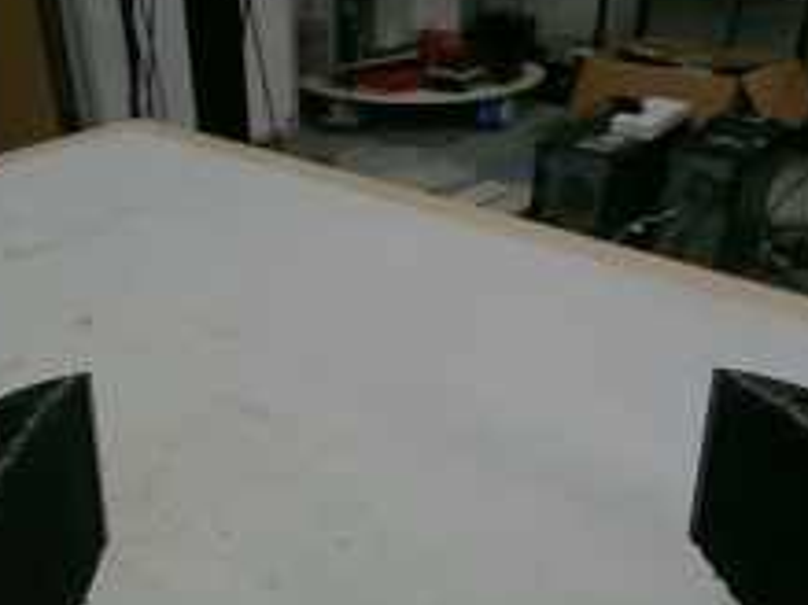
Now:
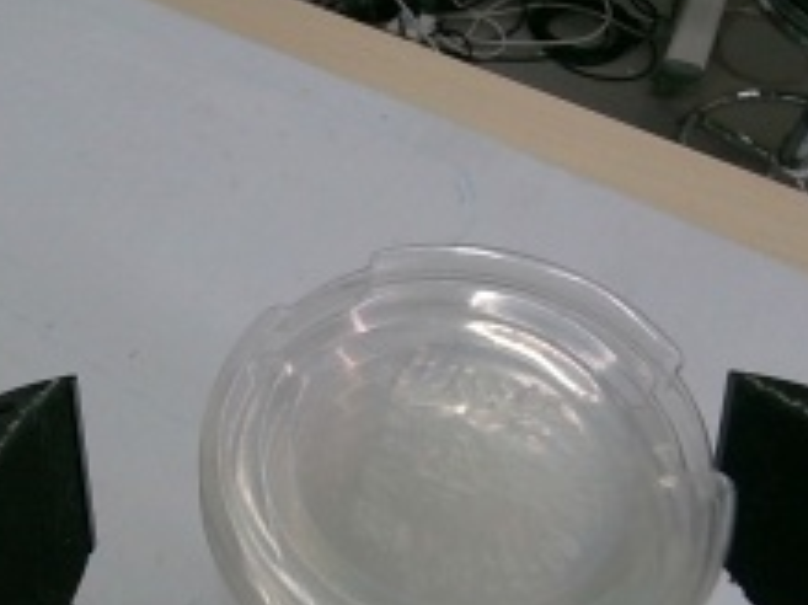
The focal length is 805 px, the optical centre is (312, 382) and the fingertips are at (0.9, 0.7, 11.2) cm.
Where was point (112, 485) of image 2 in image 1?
[481, 522]
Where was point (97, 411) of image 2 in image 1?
[455, 469]
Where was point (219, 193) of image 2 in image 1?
[529, 331]
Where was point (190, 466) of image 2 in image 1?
[551, 514]
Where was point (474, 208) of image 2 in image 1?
[762, 351]
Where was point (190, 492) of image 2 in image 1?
[558, 530]
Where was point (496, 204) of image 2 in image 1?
[781, 350]
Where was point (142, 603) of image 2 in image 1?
out of view
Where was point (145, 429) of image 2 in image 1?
[502, 485]
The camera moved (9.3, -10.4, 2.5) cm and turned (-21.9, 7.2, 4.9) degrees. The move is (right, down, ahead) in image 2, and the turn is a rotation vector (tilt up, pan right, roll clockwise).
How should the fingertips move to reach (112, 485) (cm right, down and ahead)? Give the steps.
Match in image 1: (481, 522)
Lens distortion: small
With the camera's turn undone = (481, 522) rotated by (21.9, -7.2, -4.9) degrees = (376, 200)
Shift in y = 200 − 485 = -285 px
Pixels from centre = 200 − 382 = -182 px
Depth = (focal length × move down − pixels from centre × move ahead) ÷ shift = (805 × (-10.4) − (-182) × 2.5) ÷ (-285) = (-8372 − (-455)) ÷ (-285) = -7917 ÷ (-285) = 27.8 cm
Right of the camera = (x − centre x) × depth ÷ focal length = (112 − 312) × 27.8 ÷ 805 = -6.9 cm
Down from the camera = (y − centre y) × depth ÷ focal length = (485 − 382) × 27.8 ÷ 805 = 3.6 cm
From the fingertips = (right, down, depth) − fingertips = (-6.9, 3.6, 27.8) − (0.9, 0.7, 11.2) = (-7.8, 2.9, 16.6) cm
If I closed now, would that point be between the fingertips? no
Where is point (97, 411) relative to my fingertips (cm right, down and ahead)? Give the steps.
Match in image 1: (455, 469)
Lens distortion: small
With the camera's turn undone = (455, 469) rotated by (21.9, -7.2, -4.9) degrees = (348, 148)
Shift in y = 148 − 411 = -263 px
Pixels from centre = 148 − 382 = -234 px
Depth = (focal length × move down − pixels from centre × move ahead) ÷ shift = (805 × (-10.4) − (-234) × 2.5) ÷ (-263) = (-8372 − (-585)) ÷ (-263) = -7787 ÷ (-263) = 29.6 cm
Right of the camera = (x − centre x) × depth ÷ focal length = (97 − 312) × 29.6 ÷ 805 = -7.9 cm
Down from the camera = (y − centre y) × depth ÷ focal length = (411 − 382) × 29.6 ÷ 805 = 1.1 cm
From the fingertips = (right, down, depth) − fingertips = (-7.9, 1.1, 29.6) − (0.9, 0.7, 11.2) = (-8.8, 0.4, 18.4) cm
If I closed now, would that point be between the fingertips? no
